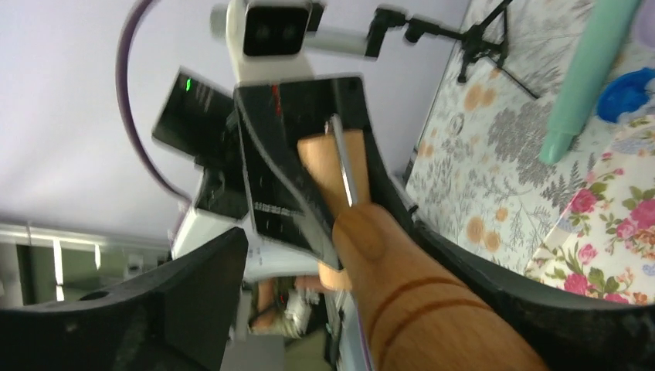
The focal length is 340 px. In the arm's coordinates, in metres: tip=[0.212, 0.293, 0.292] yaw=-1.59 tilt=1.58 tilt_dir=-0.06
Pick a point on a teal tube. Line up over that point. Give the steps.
Teal tube: at (603, 21)
Spot straight below the gripper: (341, 232)
Gap right in the image ~ 0.068 m
Gap up in the image ~ 0.240 m
Image right, in the arm's axes = (cos(yaw), sin(yaw)) = (cos(-1.59), sin(-1.59)) = (-0.019, -1.000)
Image up, in the arm's axes = (-sin(yaw), cos(yaw)) = (1.000, -0.019)
Move = gap right * image right + gap up * image up = 0.068 * (-0.019, -1.000) + 0.240 * (1.000, -0.019) = (0.239, -0.073) m
Target = tip + move = (0.212, 0.293) + (0.239, -0.073) = (0.451, 0.220) m
Distance to move = sqrt(0.239**2 + (-0.073)**2) = 0.250 m
Already lined up (within 0.02 m)? 0.250 >= 0.02, so no
